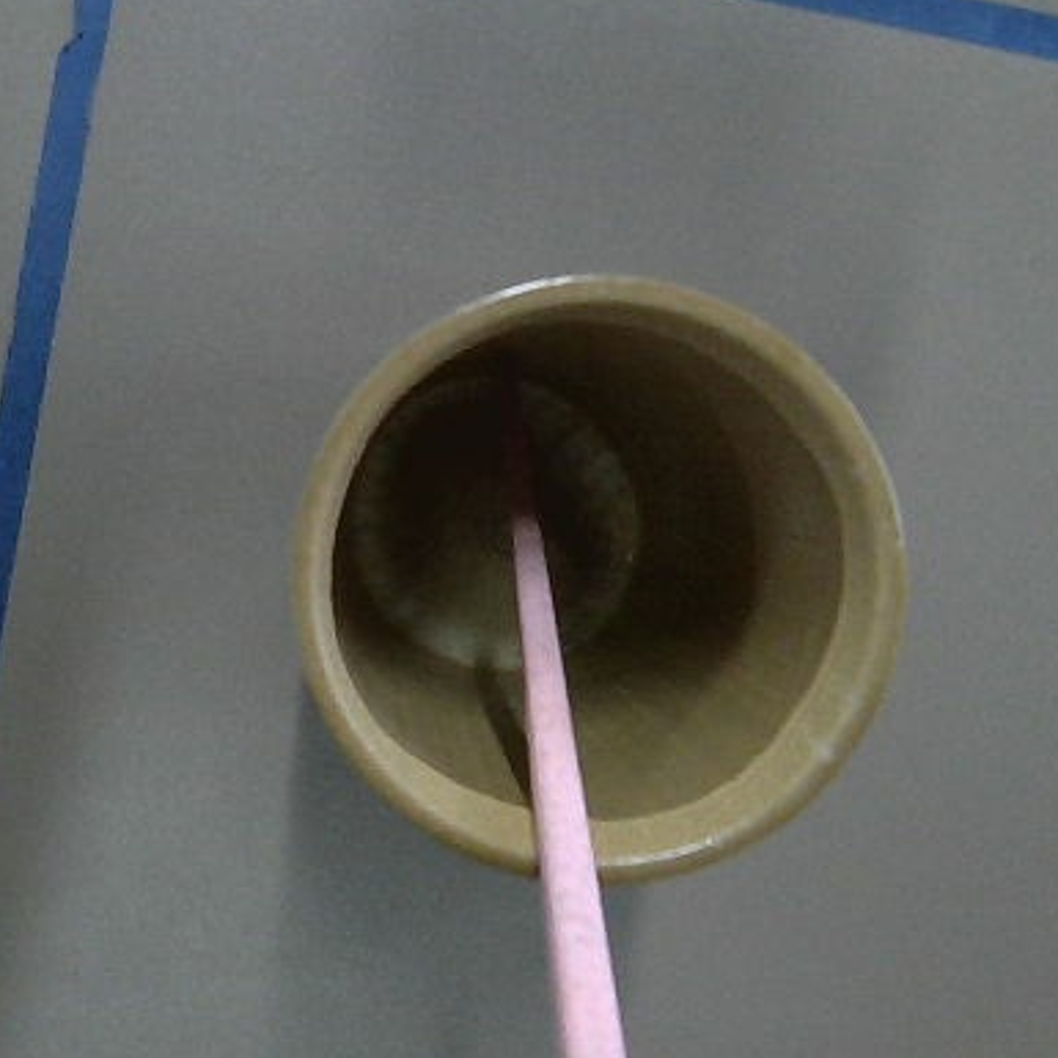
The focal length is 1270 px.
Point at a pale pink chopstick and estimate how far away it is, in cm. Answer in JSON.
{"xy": [548, 677], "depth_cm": 19.5}
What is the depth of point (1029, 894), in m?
0.309
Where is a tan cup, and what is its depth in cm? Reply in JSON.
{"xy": [311, 594], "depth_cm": 17.2}
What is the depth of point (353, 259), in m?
0.293
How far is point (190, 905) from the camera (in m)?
0.304
